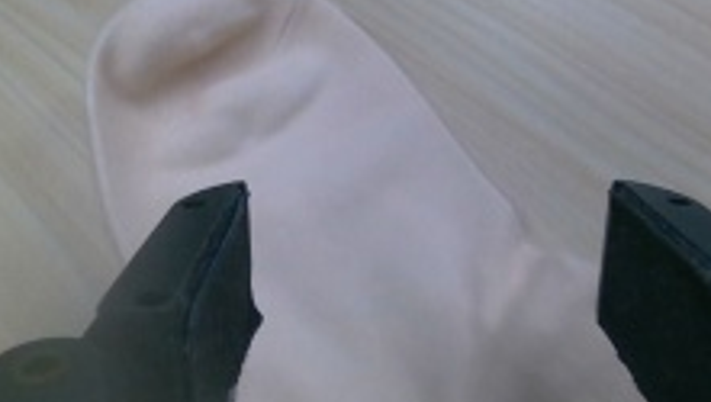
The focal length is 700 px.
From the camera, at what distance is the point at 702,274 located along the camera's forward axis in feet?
0.25

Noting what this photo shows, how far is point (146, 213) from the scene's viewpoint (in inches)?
6.76

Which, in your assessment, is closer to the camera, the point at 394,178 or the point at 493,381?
the point at 493,381

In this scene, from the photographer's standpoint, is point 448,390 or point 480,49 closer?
point 448,390

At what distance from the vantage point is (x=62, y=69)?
20.4 centimetres

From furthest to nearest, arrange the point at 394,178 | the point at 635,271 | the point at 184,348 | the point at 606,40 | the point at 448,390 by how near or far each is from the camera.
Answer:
the point at 606,40
the point at 394,178
the point at 448,390
the point at 635,271
the point at 184,348

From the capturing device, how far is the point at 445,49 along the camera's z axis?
0.20 metres

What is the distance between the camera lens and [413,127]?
18.0 centimetres

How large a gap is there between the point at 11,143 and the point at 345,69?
9.3cm

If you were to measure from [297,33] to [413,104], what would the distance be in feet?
0.14

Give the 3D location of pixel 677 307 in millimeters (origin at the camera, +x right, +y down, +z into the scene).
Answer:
(38, 13, 82)

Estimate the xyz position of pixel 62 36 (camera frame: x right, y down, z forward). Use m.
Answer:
(-0.089, -0.050, 0.212)

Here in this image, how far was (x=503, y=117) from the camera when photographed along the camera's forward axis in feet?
0.59

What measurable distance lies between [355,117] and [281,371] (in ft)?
0.23

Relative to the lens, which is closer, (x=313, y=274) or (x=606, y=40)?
(x=313, y=274)

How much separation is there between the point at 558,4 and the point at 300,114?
0.270ft

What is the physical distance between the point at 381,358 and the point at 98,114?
0.10 metres

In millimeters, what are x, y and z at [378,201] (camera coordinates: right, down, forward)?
(5, 0, 168)

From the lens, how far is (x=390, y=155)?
0.575 feet

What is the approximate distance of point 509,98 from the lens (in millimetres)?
183

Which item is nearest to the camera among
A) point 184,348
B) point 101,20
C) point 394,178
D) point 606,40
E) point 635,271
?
point 184,348

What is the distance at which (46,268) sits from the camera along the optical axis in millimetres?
165

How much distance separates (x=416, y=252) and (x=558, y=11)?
0.09m
